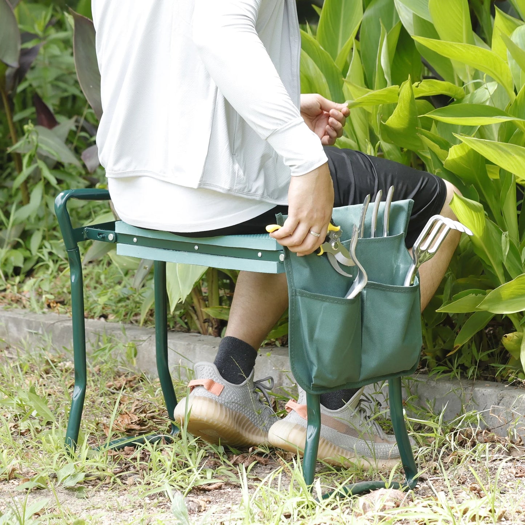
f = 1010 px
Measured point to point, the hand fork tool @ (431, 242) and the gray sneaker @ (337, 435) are 0.38 meters apart.
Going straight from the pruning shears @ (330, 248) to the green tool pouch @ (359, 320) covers 0.13 meters.
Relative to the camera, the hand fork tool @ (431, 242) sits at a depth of 1.63 meters.
